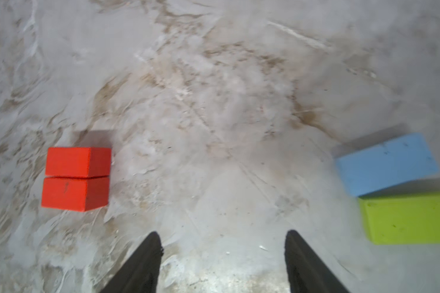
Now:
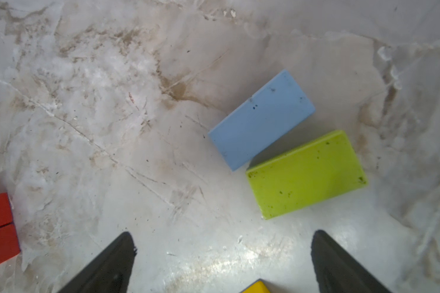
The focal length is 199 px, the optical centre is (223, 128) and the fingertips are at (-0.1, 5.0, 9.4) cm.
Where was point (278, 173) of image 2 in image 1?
[395, 210]
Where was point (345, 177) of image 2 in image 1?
out of view
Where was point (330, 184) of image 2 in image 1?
out of view
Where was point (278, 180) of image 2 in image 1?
[394, 216]
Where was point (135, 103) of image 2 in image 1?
[264, 114]
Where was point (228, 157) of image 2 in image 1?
[351, 184]
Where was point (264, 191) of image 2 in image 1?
[378, 221]
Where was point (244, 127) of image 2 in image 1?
[373, 165]
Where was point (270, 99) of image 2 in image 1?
[401, 151]
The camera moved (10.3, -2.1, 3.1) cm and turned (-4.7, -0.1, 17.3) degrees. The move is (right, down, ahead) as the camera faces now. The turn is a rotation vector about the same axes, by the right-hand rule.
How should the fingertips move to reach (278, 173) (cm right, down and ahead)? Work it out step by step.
In image 1: (395, 210)
Lens distortion: small
Corrected for the turn = (395, 210) rotated by (4.7, 0.1, -17.3) degrees = (406, 139)
Shift in x = 406 - 278 = 128 px
Pixels from centre = 406 - 223 = 183 px
Depth = (focal length * move right - pixels from centre * move ahead) / shift = (199 * 10.3 - 183 * 3.1) / 128 = (2049.7 - 567.3) / 128 = 1482.4 / 128 = 11.6 cm
Right of the camera = (x - centre x) * depth / focal length = (278 - 223) * 11.6 / 199 = 3.2 cm
Down from the camera = (y - centre y) * depth / focal length = (173 - 128) * 11.6 / 199 = 2.6 cm
From the fingertips = (right, down, depth) - fingertips = (3.2, 2.6, 11.6) - (-0.1, 5.0, 9.4) = (3.3, -2.4, 2.2) cm
Between the fingers? no
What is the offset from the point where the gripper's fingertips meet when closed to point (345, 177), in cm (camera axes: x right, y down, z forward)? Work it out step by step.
In image 1: out of view, so can't triangulate
Depth ~ 10.8 cm
Right of the camera ~ 6.6 cm
Down from the camera ~ 2.5 cm
From the fingertips = (right, down, depth) - fingertips = (6.6, 2.5, 10.8) - (-0.1, 5.0, 9.4) = (6.7, -2.5, 1.4) cm
Between the fingers? no
